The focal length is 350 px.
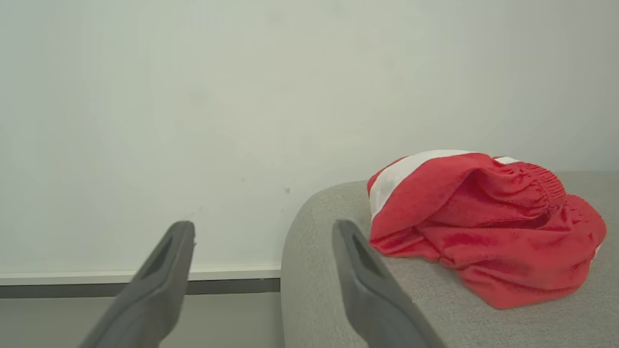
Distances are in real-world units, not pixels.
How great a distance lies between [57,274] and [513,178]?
833 mm

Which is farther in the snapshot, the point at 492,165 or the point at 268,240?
the point at 268,240

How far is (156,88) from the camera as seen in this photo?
0.568m

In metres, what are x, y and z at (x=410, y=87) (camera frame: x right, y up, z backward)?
(0.165, 0.141, -0.613)

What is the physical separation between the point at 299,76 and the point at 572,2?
431 mm

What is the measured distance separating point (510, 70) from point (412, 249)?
440 mm

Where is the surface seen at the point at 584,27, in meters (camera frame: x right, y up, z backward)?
(0.434, 0.230, -0.604)

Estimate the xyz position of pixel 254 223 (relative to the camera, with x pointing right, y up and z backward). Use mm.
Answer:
(-111, -97, -680)

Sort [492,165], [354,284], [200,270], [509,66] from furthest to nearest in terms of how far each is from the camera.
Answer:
[200,270] > [509,66] > [492,165] > [354,284]

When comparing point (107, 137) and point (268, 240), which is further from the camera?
point (268, 240)

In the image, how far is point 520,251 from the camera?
267 millimetres

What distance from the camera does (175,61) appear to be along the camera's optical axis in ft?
1.825

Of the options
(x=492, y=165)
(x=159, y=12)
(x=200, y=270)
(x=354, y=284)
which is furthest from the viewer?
(x=200, y=270)

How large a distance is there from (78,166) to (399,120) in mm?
581

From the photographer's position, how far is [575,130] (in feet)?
2.212

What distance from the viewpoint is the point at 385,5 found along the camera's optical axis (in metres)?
0.562

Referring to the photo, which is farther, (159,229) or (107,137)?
(159,229)

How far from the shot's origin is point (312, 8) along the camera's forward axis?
553mm

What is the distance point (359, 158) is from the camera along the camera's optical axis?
65.2 centimetres

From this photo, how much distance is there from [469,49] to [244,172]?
42.1cm

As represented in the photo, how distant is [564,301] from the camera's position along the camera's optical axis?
0.272 m

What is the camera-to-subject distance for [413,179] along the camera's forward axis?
0.313 meters

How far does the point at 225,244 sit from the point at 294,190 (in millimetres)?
186
